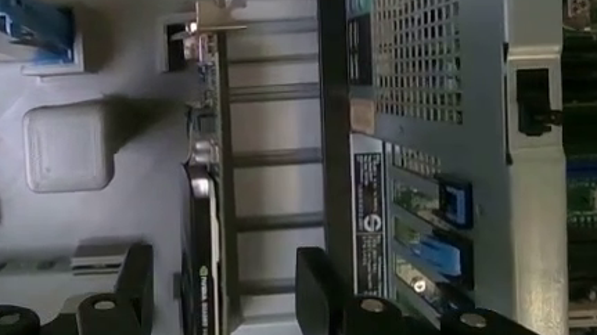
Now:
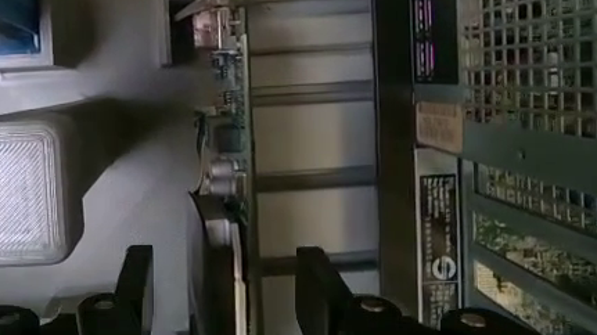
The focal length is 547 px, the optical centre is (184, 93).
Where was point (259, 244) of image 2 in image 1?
[235, 206]
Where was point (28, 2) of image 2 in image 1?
[65, 25]
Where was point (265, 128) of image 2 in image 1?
[240, 118]
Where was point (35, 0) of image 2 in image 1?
[70, 24]
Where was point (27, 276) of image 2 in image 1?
[60, 230]
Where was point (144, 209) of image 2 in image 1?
[148, 179]
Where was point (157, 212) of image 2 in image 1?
[158, 181]
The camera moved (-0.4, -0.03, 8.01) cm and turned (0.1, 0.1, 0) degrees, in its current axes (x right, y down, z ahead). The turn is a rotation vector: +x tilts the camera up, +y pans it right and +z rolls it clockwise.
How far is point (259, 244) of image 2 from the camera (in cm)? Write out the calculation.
Same point in image 1: (235, 206)
Lens distortion: small
Corrected for the turn = (235, 206) rotated by (-0.1, -0.1, 0) degrees = (234, 207)
Disparity in y = 207 - 244 = -37 px
Pixels from centre = 207 - 93 = 114 px
Depth = (focal length × move down - pixels from centre × move ahead) / disparity = (547 × (-0.03) - 114 × 8.01) / (-37) = (-16.41 - 913.14) / (-37) = -929.55 / (-37) = 25.1 cm
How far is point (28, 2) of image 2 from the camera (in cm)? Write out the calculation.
Same point in image 1: (65, 25)
Lens distortion: small
Corrected for the turn = (65, 25) rotated by (-0.1, -0.1, 0) degrees = (64, 26)
Disparity in x = 64 - 28 = 36 px
Pixels from centre = 64 - 184 = -120 px
Depth = (focal length × move right - pixels from centre × move ahead) / disparity = (547 × (-0.4) - (-120) × 8.01) / 36 = (-218.8 - (-961.2)) / 36 = 742.4 / 36 = 20.6 cm
